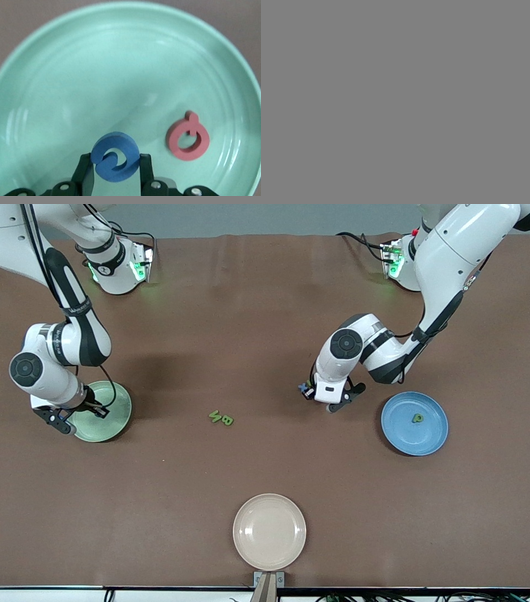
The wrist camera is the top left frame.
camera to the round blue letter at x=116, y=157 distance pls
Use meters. 0.149 meters.
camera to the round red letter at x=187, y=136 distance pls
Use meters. 0.181 meters.
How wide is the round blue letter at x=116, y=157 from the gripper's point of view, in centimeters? 2.9 centimeters.
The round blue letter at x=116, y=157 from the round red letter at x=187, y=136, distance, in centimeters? 6.2 centimeters.
